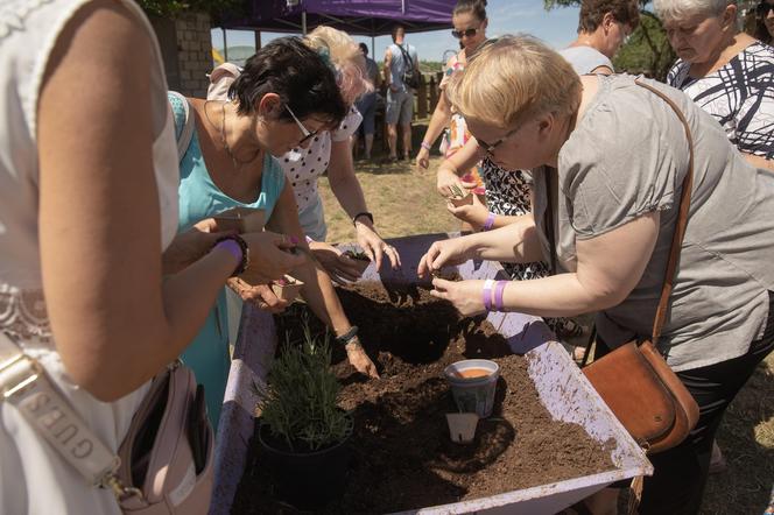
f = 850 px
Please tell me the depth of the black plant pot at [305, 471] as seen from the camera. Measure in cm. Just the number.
145.5

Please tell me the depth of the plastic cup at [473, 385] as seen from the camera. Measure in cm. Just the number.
170.8

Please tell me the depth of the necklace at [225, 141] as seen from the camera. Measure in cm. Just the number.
184.3

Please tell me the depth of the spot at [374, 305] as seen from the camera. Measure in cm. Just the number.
223.5

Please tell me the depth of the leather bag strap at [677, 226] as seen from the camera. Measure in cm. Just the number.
151.4

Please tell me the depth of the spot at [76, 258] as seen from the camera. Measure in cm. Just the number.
93.5

